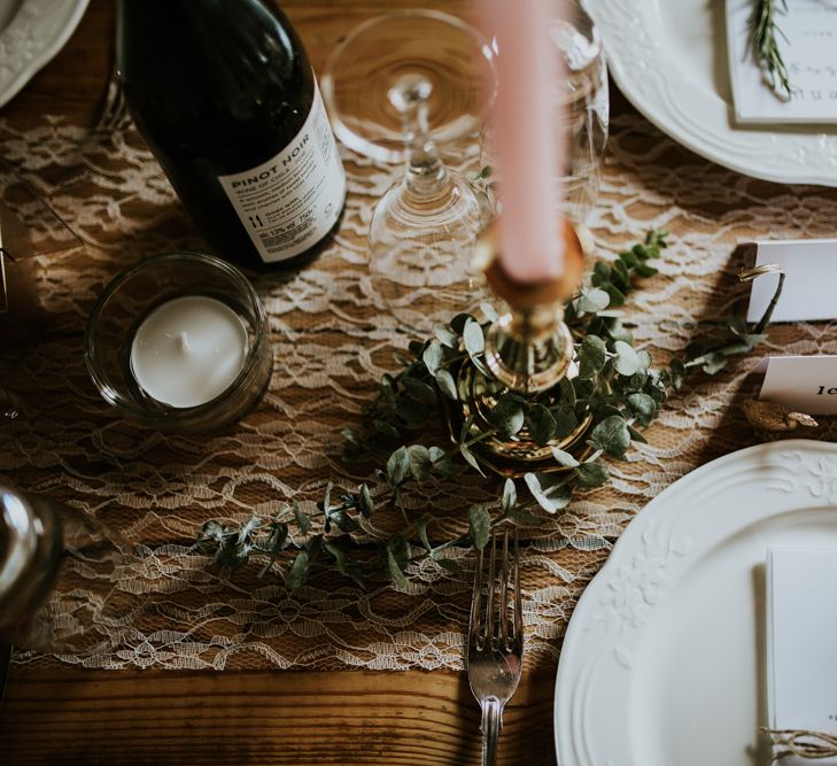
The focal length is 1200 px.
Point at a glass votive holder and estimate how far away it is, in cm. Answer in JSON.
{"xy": [179, 342], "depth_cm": 55.1}
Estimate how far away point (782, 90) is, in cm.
57.1
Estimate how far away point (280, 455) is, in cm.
56.0
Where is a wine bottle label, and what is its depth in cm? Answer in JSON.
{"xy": [292, 190], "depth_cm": 51.3}
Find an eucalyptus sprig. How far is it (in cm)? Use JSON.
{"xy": [412, 459], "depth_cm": 51.5}
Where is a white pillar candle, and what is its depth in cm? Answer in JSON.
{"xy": [188, 350], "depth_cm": 54.9}
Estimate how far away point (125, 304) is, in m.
0.56
